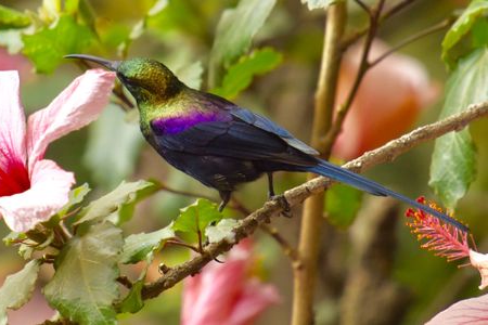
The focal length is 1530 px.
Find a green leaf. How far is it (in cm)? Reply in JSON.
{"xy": [460, 142], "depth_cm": 82.7}
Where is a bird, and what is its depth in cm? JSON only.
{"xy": [225, 135], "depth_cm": 74.6}
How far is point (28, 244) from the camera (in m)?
0.749
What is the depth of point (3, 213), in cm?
69.6
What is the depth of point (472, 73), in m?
0.837
